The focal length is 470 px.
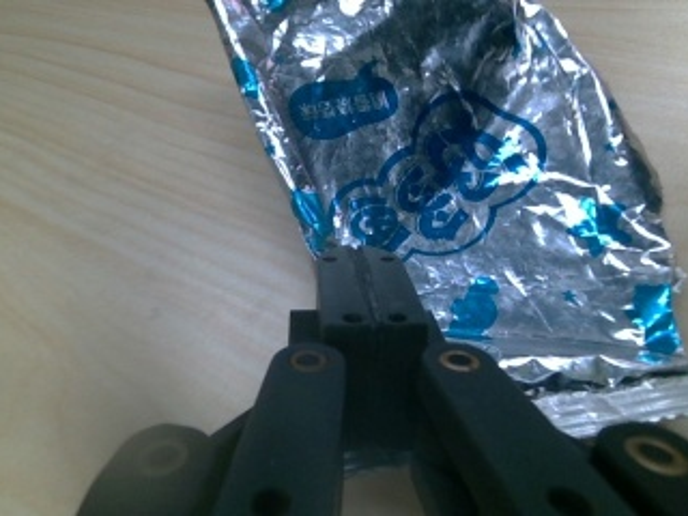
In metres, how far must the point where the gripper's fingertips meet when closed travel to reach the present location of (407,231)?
0.019

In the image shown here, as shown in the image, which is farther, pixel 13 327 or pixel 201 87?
pixel 201 87

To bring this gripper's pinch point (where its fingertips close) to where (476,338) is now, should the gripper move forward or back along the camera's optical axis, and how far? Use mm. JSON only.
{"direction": "back", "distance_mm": 20}

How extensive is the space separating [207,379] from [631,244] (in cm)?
10.0

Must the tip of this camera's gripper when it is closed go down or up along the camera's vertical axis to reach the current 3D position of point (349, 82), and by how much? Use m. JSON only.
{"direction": "up", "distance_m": 0.054}

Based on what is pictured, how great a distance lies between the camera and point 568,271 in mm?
94

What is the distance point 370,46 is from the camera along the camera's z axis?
0.128 meters

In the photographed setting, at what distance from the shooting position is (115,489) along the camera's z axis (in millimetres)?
48

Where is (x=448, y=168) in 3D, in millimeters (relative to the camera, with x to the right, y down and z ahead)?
(24, -21, 110)

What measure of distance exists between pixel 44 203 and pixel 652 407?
0.179m

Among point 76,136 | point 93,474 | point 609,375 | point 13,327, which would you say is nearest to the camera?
point 609,375

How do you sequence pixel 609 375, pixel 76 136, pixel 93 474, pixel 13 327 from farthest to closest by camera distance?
1. pixel 76 136
2. pixel 13 327
3. pixel 93 474
4. pixel 609 375

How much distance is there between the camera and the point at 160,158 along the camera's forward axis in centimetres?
15.7

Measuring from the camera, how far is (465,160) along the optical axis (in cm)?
11.0

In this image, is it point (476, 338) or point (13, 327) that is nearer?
point (476, 338)

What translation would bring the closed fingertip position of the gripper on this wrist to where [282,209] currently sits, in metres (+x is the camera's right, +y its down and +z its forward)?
(-0.020, -0.021, 0.028)

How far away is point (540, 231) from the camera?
9.8 cm

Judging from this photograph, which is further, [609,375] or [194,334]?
[194,334]

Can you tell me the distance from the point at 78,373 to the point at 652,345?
0.135 metres

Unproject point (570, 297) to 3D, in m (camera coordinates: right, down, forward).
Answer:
(0.043, 0.008, 0.093)

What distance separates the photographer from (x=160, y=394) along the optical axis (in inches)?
4.65

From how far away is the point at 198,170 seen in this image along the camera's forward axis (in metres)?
0.152

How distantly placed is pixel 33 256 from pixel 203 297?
2.53 inches

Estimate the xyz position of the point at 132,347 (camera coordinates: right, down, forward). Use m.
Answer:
(-0.059, 0.025, 0.125)

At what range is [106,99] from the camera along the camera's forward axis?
17.7 centimetres

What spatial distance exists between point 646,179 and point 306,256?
0.078 m

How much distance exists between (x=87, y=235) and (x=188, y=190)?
0.118 feet
